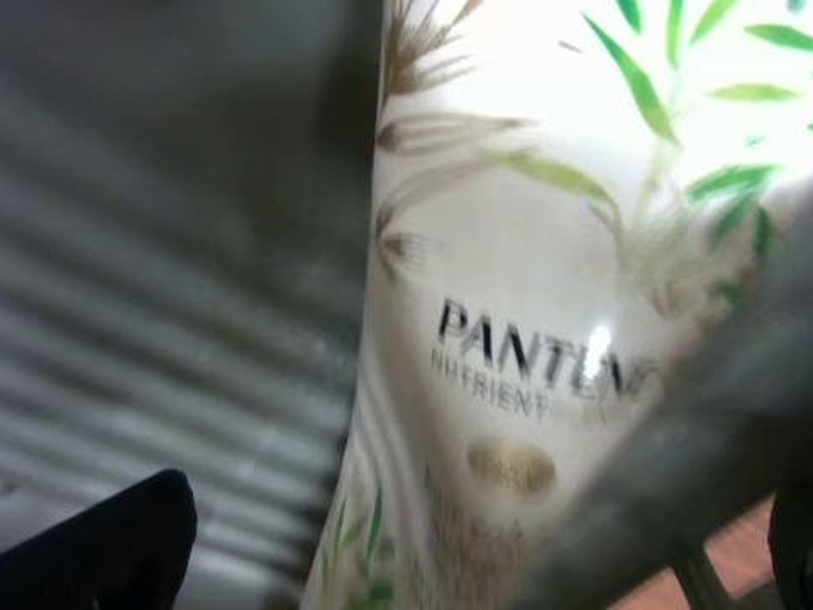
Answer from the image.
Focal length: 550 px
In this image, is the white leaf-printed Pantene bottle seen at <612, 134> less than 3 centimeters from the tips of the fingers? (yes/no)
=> No
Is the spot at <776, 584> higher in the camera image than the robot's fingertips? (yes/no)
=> No
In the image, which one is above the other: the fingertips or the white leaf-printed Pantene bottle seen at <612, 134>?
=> The white leaf-printed Pantene bottle seen at <612, 134>
